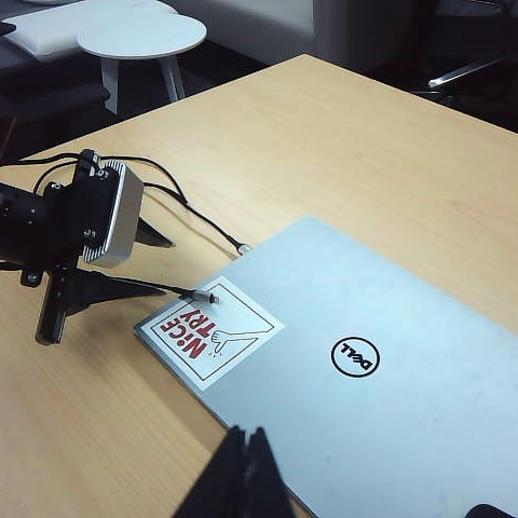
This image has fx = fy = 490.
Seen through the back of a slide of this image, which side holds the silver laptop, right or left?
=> Left.
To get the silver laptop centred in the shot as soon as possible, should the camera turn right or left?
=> Right.
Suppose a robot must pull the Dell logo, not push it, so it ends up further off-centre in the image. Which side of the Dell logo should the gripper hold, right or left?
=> Right.
